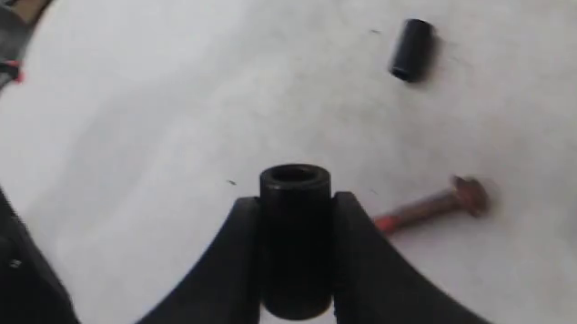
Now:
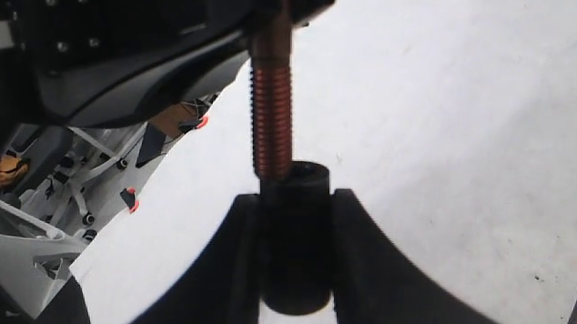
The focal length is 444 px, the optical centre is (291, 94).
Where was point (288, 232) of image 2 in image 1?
moved
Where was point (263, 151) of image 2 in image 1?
moved
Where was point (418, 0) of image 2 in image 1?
out of view
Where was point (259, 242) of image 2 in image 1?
on the gripper
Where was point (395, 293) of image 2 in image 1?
on the gripper
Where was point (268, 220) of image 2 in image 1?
on the gripper
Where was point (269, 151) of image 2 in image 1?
moved
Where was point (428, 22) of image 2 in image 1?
out of view
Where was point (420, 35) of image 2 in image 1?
out of view
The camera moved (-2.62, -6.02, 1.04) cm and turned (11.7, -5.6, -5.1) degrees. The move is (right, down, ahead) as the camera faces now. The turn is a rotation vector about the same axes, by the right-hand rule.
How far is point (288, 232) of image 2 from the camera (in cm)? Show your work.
Match in image 1: it moved, so can't triangulate
Depth by eye ~ 10.4 cm
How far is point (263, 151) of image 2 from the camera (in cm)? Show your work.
Match in image 1: it moved, so can't triangulate
Depth by eye ~ 10.1 cm
